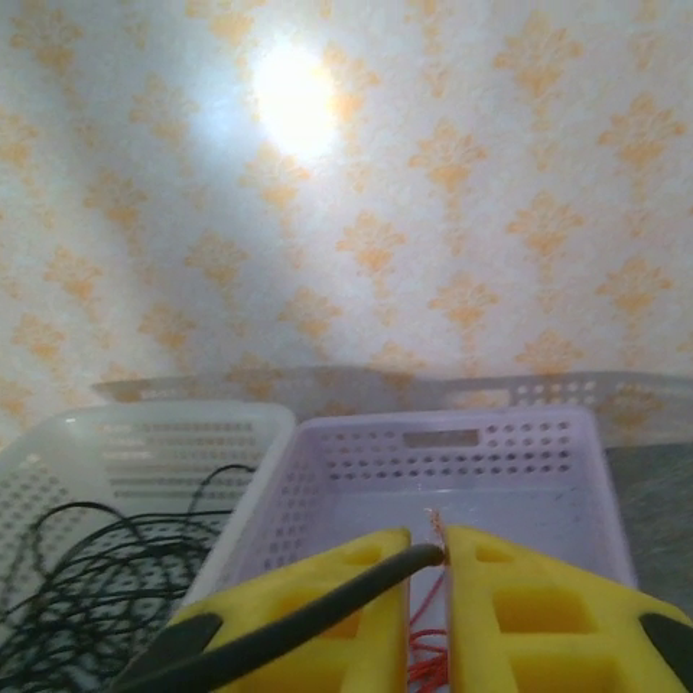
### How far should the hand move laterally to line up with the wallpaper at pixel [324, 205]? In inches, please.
Looks like 3.4 in to the left.

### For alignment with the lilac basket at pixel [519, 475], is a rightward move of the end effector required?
Yes.

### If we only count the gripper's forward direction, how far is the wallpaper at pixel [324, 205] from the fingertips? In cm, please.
39.5 cm from the fingertips.

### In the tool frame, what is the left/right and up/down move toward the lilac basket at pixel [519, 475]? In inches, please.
Move 3.2 in to the right and 9.9 in down.

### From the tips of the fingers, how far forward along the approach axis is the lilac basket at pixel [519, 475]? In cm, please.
32.8 cm.

